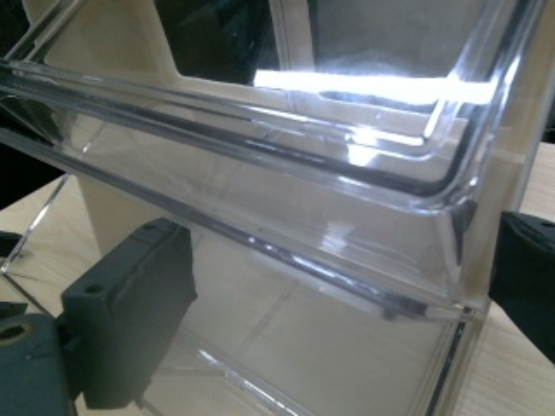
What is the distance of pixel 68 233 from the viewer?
41.6cm

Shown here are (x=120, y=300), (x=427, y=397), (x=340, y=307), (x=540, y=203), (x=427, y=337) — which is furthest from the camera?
(x=540, y=203)

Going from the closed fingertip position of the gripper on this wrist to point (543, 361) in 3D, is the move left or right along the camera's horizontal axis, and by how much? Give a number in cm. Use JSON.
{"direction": "right", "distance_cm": 14.4}

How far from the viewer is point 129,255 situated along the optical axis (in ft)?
0.268

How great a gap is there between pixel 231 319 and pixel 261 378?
5.3 centimetres

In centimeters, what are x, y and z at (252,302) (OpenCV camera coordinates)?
(-1.8, 7.3, 29.2)

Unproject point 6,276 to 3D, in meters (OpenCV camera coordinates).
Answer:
(-0.253, 0.064, 0.374)

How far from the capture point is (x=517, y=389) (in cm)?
20.7

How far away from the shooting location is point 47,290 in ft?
1.154

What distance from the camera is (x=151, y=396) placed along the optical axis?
0.253m

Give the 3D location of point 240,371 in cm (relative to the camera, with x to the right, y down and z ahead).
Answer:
(-2.4, 10.8, 25.2)

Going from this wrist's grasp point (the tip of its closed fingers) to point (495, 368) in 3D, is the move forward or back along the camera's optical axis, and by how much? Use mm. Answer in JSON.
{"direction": "forward", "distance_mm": 107}

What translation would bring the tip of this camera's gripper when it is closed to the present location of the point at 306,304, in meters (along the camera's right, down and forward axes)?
(0.003, 0.065, 0.169)

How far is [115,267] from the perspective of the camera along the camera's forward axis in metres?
0.078

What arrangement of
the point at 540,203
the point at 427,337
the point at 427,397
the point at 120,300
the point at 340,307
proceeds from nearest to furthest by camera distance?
1. the point at 120,300
2. the point at 427,397
3. the point at 427,337
4. the point at 340,307
5. the point at 540,203

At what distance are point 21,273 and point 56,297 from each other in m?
0.062

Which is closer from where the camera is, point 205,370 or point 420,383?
point 420,383

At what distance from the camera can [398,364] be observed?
233mm

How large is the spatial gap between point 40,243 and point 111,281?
39.9 cm

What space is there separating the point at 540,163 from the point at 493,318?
7.73 inches

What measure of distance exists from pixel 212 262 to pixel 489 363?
22.3 cm

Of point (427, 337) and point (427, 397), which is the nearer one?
point (427, 397)

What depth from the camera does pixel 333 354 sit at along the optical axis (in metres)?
0.247

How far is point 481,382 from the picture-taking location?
214 millimetres

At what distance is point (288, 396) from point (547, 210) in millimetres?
260

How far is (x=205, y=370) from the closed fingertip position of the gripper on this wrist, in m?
0.192

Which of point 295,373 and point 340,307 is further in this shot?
point 340,307
